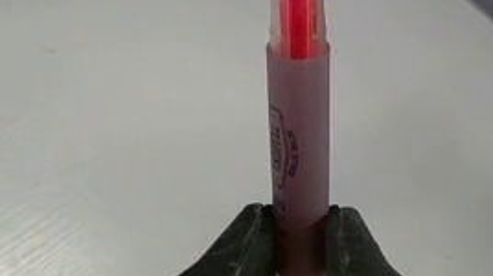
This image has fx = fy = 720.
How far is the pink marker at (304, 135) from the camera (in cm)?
12.6
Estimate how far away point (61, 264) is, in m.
0.33
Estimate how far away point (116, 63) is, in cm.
43.2
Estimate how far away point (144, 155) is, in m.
0.40
